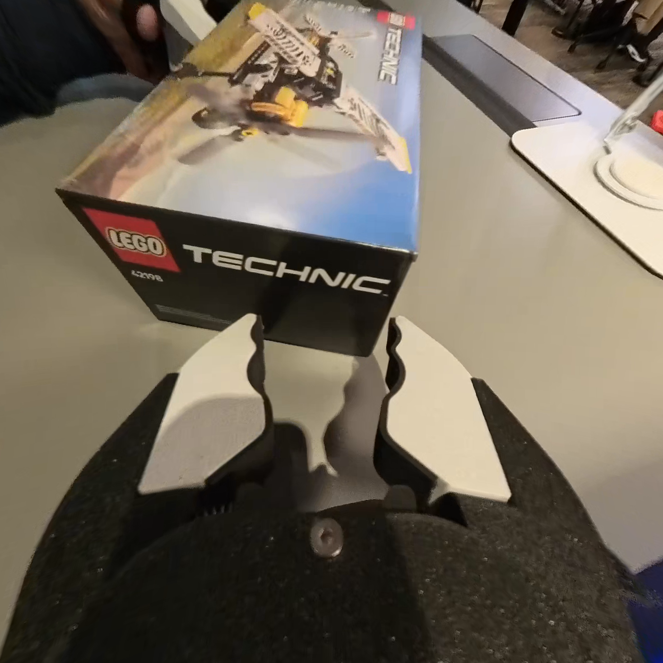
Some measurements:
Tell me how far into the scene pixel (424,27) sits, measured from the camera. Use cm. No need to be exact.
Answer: 48 cm
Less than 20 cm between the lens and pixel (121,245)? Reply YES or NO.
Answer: YES
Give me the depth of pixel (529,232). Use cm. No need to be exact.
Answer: 26 cm
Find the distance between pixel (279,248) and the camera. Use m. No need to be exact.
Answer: 0.12 m
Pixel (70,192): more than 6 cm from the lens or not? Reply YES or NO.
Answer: YES
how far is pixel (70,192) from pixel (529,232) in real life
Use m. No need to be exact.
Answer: 0.31 m
